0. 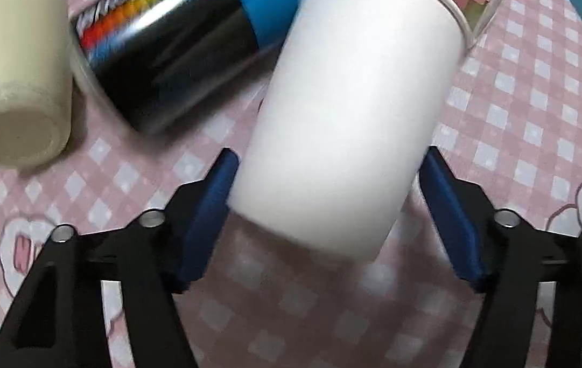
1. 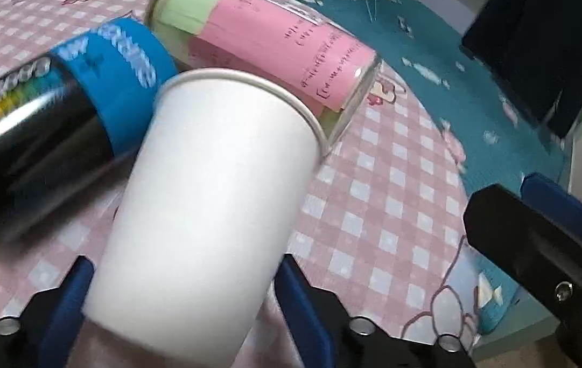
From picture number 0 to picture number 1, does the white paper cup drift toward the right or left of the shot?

Left

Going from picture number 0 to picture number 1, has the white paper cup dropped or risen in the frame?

Dropped

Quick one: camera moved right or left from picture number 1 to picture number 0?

Left

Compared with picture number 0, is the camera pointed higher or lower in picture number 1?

Higher

